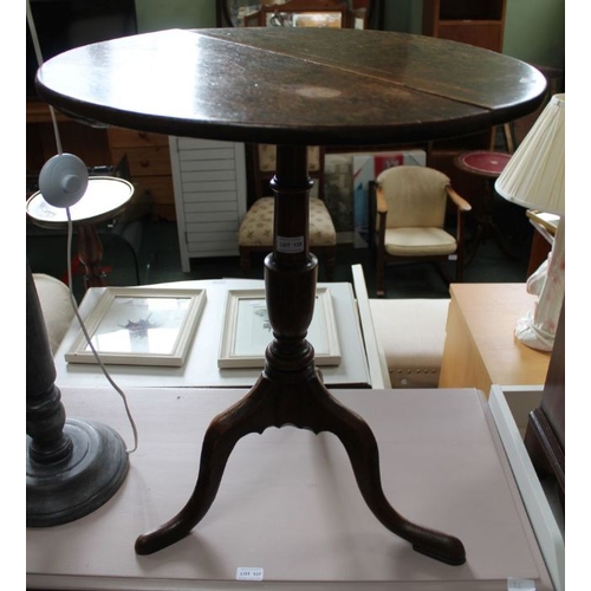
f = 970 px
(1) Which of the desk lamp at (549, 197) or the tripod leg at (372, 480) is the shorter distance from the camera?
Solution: the tripod leg
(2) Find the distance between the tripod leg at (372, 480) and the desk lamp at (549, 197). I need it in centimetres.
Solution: Around 70.4 cm, point to point.
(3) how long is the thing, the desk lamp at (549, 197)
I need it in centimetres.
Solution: Looks like 48.9 cm.
